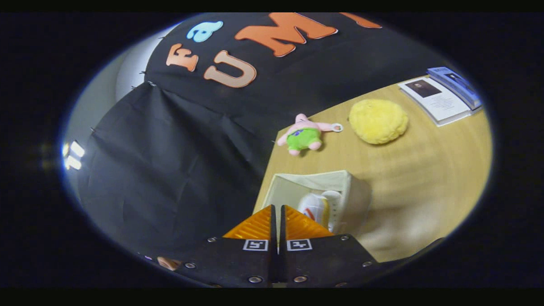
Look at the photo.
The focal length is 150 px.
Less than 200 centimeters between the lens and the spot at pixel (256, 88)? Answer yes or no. Yes
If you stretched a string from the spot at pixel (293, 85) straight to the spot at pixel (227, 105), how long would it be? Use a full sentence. The 3D distance between the spot at pixel (293, 85) and the spot at pixel (227, 105) comes to 437 millimeters.
